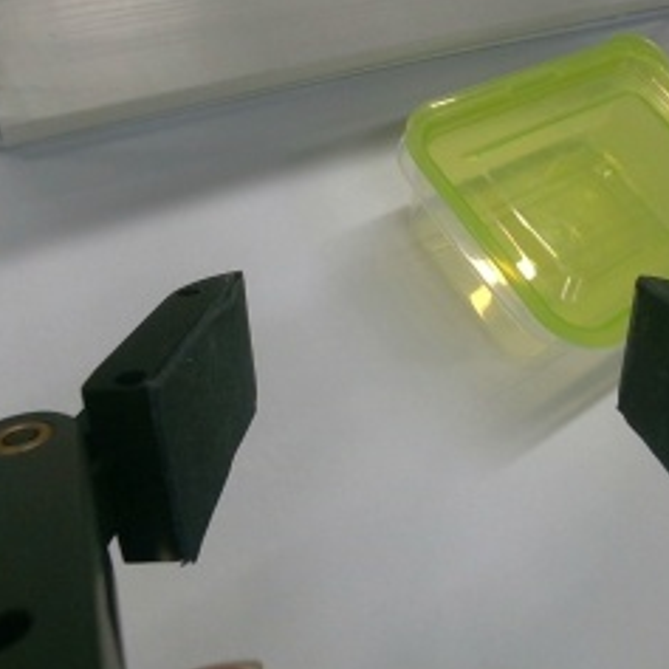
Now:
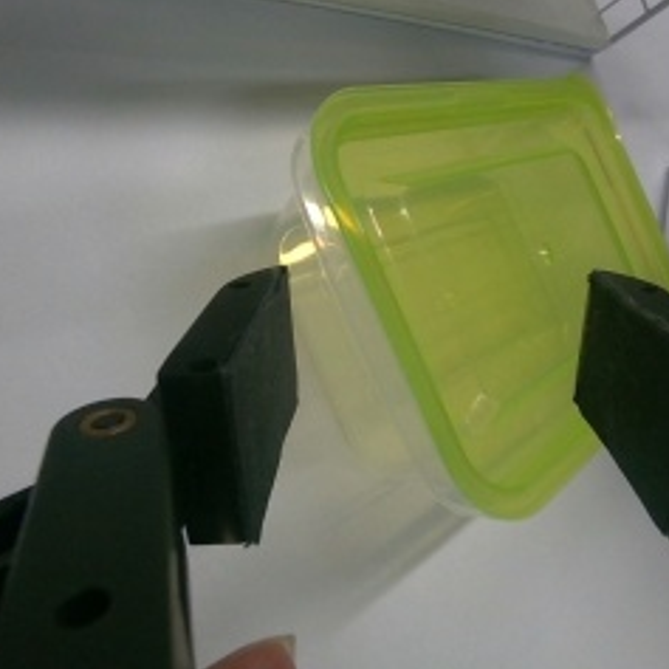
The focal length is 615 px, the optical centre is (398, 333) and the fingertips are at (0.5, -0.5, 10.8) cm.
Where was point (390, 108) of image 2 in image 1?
[460, 108]
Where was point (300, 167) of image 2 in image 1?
[407, 168]
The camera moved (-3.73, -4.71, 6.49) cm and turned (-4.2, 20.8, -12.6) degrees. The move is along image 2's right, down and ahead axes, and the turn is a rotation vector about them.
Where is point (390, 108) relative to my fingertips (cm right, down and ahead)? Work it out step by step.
Same point in image 1: (460, 108)
Lens distortion: small
With the camera's turn undone = (460, 108) rotated by (4.2, -20.8, 12.6) degrees = (289, 46)
Disparity in x = 289 − 390 = -101 px
Pixels from centre = 289 − 398 = -109 px
Depth = (focal length × move right − pixels from centre × move ahead) / disparity = (615 × (-3.73) − (-109) × 6.49) / (-101) = (-2293.95 − (-707.41)) / (-101) = -1586.54 / (-101) = 15.7 cm
Right of the camera = (x − centre x) × depth / focal length = (390 − 398) × 15.7 / 615 = -0.2 cm
Down from the camera = (y − centre y) × depth / focal length = (108 − 333) × 15.7 / 615 = -5.7 cm
From the fingertips = (right, down, depth) − fingertips = (-0.2, -5.7, 15.7) − (0.5, -0.5, 10.8) = (-0.7, -5.2, 4.9) cm
Is that point where the fingertips would close? no
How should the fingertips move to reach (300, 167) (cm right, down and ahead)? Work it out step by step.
Same point in image 1: (407, 168)
Lens distortion: small
With the camera's turn undone = (407, 168) rotated by (4.2, -20.8, 12.6) degrees = (219, 89)
Disparity in x = 219 − 300 = -81 px
Pixels from centre = 219 − 398 = -179 px
Depth = (focal length × move right − pixels from centre × move ahead) / disparity = (615 × (-3.73) − (-179) × 6.49) / (-81) = (-2293.95 − (-1161.71)) / (-81) = -1132.24 / (-81) = 14.0 cm
Right of the camera = (x − centre x) × depth / focal length = (300 − 398) × 14.0 / 615 = -2.2 cm
Down from the camera = (y − centre y) × depth / focal length = (167 − 333) × 14.0 / 615 = -3.8 cm
From the fingertips = (right, down, depth) − fingertips = (-2.2, -3.8, 14.0) − (0.5, -0.5, 10.8) = (-2.7, -3.3, 3.2) cm
Is that point where the fingertips would close? no
